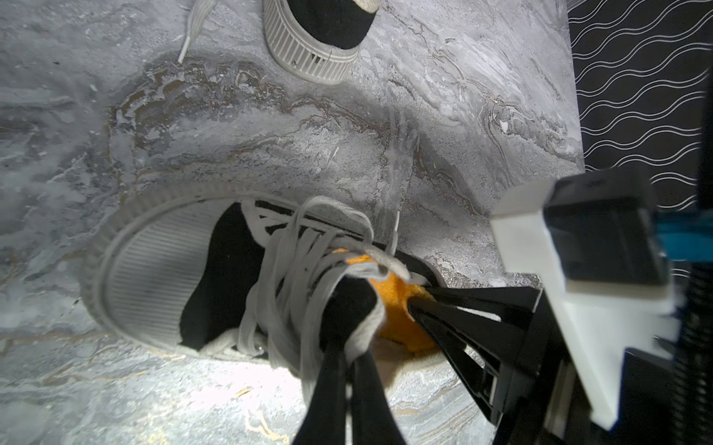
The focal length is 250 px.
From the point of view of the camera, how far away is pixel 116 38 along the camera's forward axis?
158mm

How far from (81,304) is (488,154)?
419mm

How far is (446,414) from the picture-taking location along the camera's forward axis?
27.1 centimetres

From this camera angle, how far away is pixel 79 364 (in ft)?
0.46

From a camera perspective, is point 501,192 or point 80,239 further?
point 501,192

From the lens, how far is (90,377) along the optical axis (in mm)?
140

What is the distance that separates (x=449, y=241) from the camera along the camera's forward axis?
0.29 m

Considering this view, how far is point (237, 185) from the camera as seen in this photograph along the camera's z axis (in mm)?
183

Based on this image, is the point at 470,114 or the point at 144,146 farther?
the point at 470,114

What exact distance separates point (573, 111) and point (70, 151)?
74.3cm

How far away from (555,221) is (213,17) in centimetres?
24.5

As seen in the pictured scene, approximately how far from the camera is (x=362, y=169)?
242 mm

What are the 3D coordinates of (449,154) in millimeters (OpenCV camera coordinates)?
(122, -66, 308)

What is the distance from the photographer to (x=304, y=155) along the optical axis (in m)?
0.21

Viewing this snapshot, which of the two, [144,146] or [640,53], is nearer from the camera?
[144,146]

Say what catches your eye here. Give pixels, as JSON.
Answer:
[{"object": "orange insole", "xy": [394, 308]}]

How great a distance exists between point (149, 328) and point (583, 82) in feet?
2.71

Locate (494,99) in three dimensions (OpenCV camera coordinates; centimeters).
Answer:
(21.1, -15.3, 36.6)
